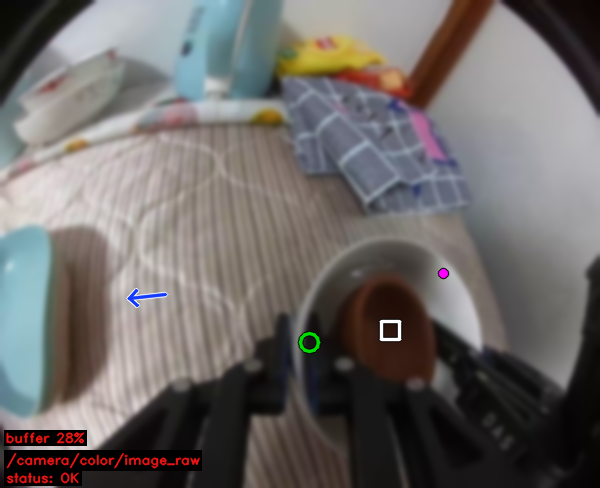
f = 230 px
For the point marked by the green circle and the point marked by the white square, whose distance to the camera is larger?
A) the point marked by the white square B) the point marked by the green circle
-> A) the point marked by the white square
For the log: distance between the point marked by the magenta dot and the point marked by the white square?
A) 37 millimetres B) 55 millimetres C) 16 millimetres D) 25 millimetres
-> B) 55 millimetres
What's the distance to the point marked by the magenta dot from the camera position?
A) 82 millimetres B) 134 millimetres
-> B) 134 millimetres
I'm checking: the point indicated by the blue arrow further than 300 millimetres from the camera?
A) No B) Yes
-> A) No
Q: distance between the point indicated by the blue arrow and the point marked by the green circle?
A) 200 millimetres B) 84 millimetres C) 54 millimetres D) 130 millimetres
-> D) 130 millimetres
